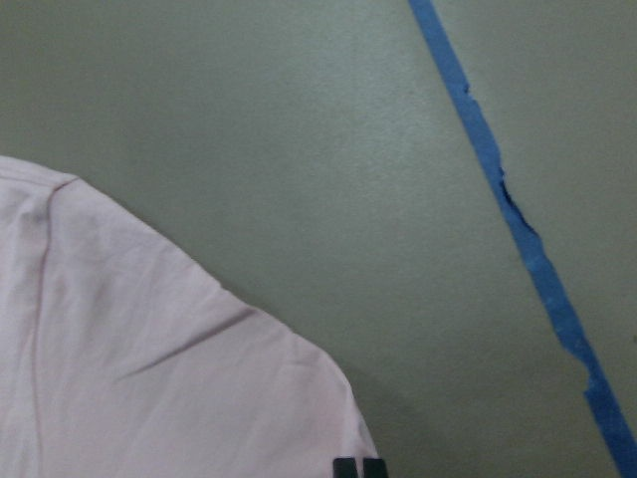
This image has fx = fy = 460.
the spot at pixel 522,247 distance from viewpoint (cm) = 18.8
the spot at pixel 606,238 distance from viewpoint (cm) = 18.4
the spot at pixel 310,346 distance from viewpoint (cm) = 19.0
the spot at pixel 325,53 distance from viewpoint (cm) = 22.4
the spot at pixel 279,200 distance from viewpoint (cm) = 20.8
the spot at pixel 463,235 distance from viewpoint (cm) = 19.3
